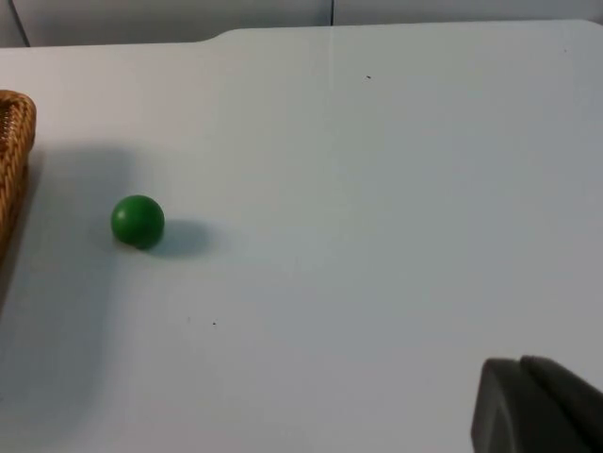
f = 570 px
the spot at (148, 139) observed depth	0.591 m.
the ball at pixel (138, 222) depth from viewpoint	0.462 m.
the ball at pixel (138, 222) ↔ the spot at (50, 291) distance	0.089 m.
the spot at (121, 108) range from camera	0.626 m.
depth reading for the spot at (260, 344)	0.428 m.
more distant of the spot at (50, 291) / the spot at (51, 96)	The spot at (51, 96).
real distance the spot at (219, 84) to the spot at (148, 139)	0.118 m.
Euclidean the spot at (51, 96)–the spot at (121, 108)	0.083 m.
